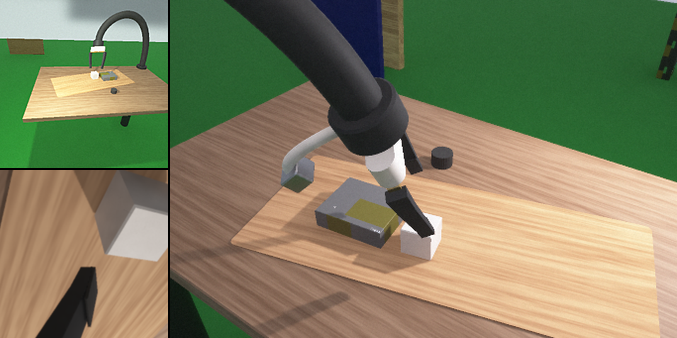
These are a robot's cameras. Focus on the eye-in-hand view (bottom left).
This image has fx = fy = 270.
Would you say the cube @ [139, 217] or the spot at [91, 250] is farther from the camera? the spot at [91, 250]
Between the spot at [47, 295] and the spot at [47, 200], which is nearer the lens? the spot at [47, 200]
Depth reading at the spot at [91, 328]? approximately 0.349 m
What's the distance to the spot at [81, 206] from the camera position? approximately 0.204 m
depth from camera for the spot at [160, 249] approximately 0.186 m
Report the point-to-point distance between the spot at [81, 206] and the cube @ [139, 217]. approximately 0.057 m
